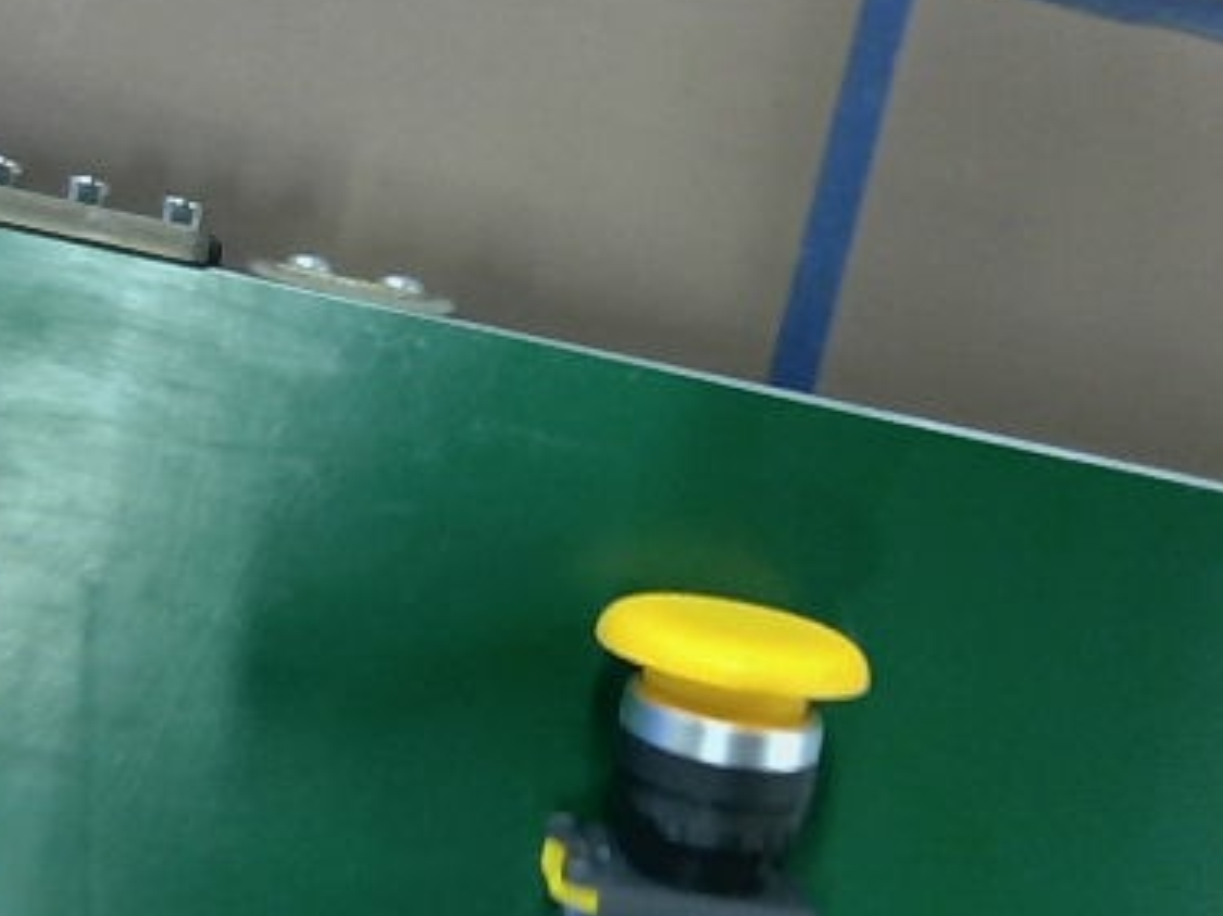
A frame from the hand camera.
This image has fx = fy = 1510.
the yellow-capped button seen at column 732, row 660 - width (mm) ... 18
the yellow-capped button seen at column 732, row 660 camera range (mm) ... 230
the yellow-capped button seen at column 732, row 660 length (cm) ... 4
